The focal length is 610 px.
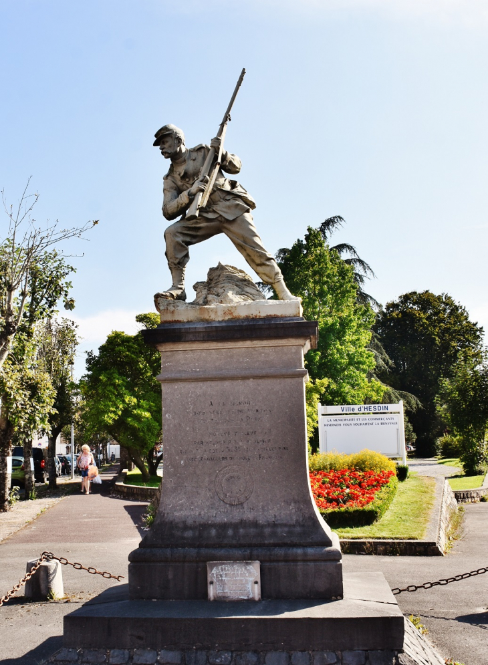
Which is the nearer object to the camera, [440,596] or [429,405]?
[440,596]

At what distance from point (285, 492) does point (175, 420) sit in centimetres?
115

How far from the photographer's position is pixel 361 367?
29281 millimetres

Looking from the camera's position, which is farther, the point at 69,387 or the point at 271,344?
the point at 69,387

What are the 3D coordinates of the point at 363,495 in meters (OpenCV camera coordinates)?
(2.55, 3.49, 13.00)

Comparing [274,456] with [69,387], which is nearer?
[274,456]

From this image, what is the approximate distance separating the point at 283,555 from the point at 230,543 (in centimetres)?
46

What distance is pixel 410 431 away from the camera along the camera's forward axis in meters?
44.2

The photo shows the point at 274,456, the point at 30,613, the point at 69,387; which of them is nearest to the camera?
the point at 274,456

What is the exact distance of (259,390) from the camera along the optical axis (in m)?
5.39

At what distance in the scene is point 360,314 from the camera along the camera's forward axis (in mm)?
30812

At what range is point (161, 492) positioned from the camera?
17.6 ft

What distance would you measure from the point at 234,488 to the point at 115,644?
1.49 metres

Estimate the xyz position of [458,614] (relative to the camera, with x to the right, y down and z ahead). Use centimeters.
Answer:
(216, 284, 612)

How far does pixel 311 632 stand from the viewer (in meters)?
4.37

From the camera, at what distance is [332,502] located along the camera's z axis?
12680 millimetres

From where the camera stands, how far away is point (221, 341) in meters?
5.46

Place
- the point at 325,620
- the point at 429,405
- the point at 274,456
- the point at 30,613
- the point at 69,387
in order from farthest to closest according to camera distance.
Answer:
the point at 429,405 → the point at 69,387 → the point at 30,613 → the point at 274,456 → the point at 325,620

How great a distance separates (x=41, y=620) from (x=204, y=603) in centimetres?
223

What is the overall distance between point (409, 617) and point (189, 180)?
4.81m

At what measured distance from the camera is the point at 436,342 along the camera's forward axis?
49844 millimetres

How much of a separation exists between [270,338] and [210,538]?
1.78m

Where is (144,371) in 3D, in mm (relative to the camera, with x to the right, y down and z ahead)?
(-4699, 1867, 28781)
